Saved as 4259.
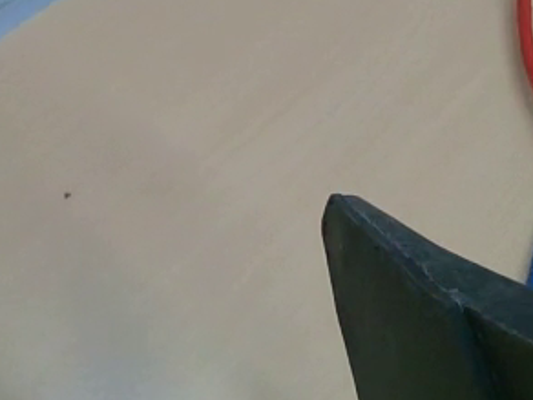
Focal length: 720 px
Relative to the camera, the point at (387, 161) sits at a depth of 269 millimeters.
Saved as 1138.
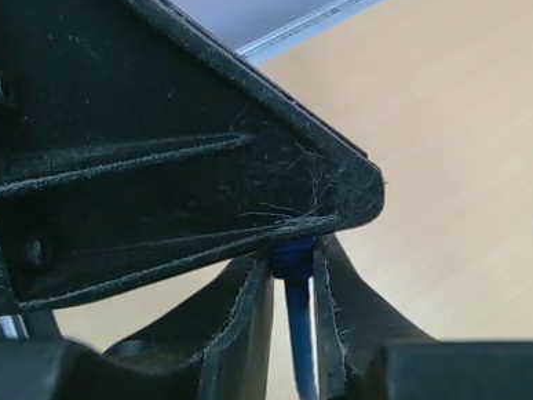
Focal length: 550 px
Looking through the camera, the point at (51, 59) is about 97 millimeters away.
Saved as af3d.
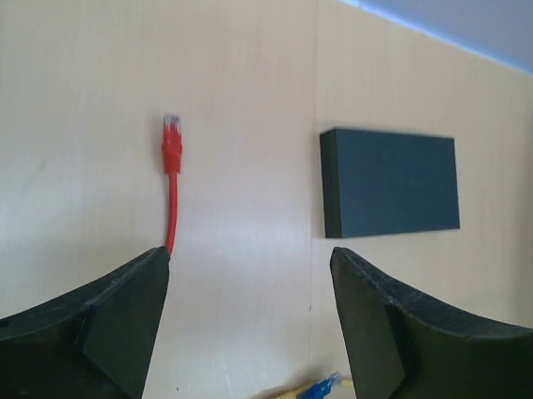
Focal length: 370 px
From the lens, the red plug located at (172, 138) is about 278 millimeters away.
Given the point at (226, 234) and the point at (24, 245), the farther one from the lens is the point at (226, 234).
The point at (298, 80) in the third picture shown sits 341 millimeters from the camera.
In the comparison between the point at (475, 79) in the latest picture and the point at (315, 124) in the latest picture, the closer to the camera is the point at (315, 124) in the latest picture.
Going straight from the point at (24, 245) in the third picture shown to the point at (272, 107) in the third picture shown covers 217 millimeters.
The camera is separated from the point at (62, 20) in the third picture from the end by 286 millimeters.
